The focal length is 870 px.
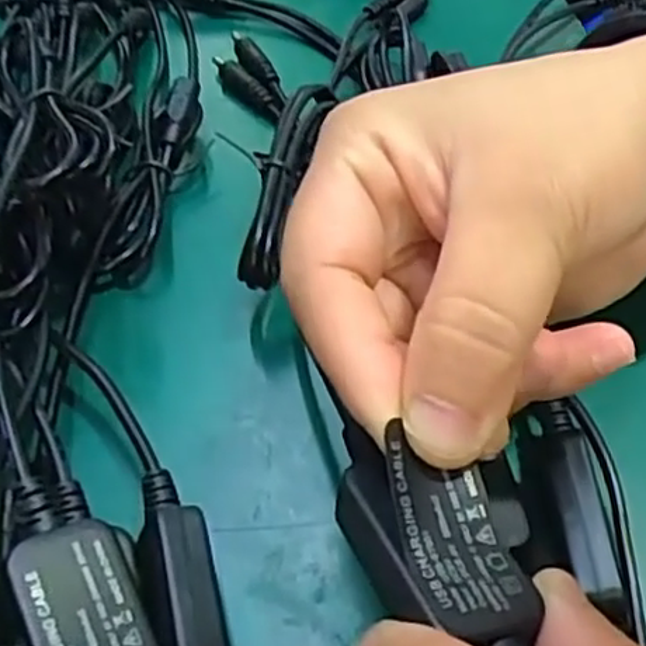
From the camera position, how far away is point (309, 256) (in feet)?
0.551

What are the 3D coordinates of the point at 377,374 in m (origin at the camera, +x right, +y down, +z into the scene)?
(0.010, 0.009, 0.161)

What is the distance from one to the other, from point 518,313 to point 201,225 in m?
0.159

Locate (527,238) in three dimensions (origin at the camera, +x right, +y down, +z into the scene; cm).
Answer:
(3.7, -1.5, 15.5)

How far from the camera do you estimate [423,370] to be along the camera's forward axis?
156mm

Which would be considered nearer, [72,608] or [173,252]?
[72,608]

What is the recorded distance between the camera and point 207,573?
0.195 meters

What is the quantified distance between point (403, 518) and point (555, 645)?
0.031 m

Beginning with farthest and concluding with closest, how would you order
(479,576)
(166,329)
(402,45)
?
(402,45) → (166,329) → (479,576)

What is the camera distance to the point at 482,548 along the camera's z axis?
15.5cm

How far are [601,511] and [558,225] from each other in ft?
0.240

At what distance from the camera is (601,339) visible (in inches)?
6.92

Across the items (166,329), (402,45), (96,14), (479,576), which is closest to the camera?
(479,576)

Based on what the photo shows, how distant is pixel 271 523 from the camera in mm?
223

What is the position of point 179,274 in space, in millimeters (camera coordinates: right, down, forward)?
(-45, -16, 280)

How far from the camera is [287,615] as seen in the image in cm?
21.0

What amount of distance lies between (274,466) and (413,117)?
10.1 centimetres

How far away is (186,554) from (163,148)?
0.472 feet

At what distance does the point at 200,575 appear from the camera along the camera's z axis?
195 mm

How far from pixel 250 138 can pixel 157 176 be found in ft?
0.167

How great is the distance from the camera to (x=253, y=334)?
266 millimetres

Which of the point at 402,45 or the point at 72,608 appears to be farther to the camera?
the point at 402,45

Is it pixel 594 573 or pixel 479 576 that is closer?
pixel 479 576
